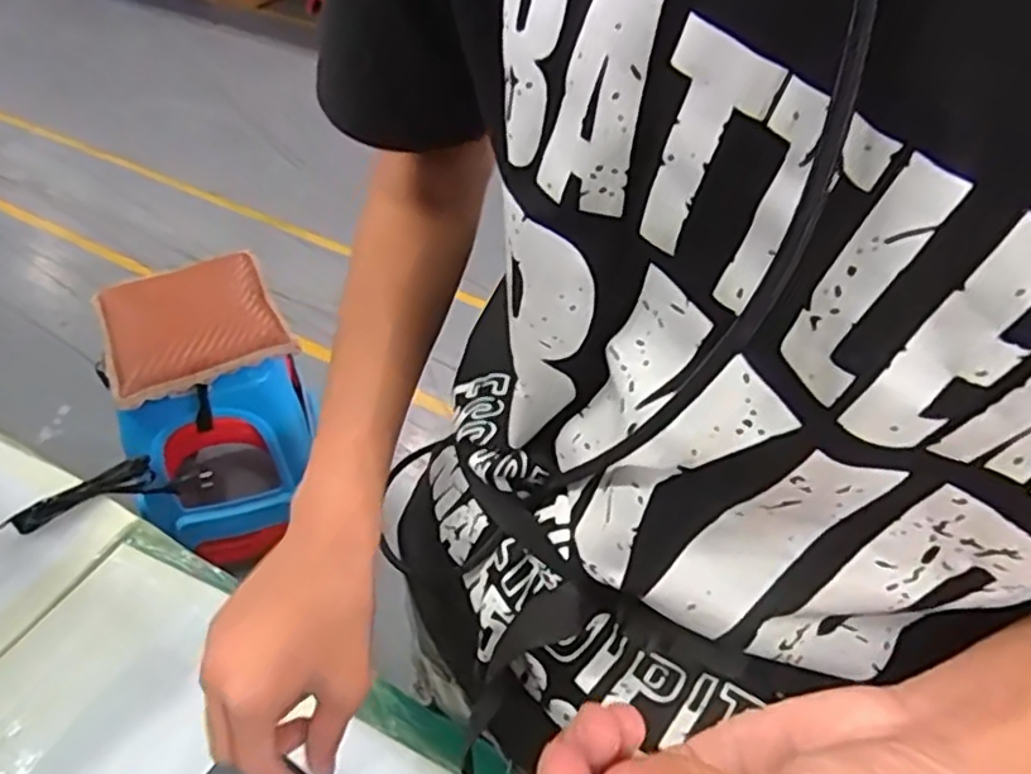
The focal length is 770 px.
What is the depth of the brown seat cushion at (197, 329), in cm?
129.6
